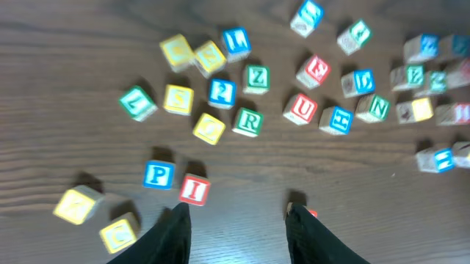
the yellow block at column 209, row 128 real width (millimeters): 31
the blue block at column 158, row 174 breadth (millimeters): 32
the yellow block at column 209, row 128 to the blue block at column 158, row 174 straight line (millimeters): 81
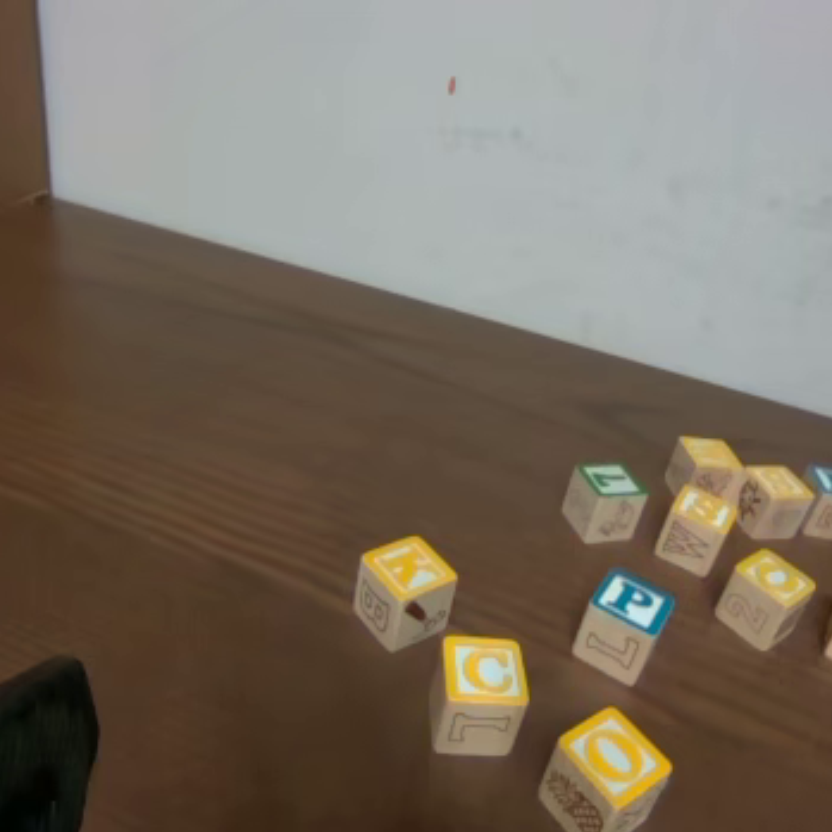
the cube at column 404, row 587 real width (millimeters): 44
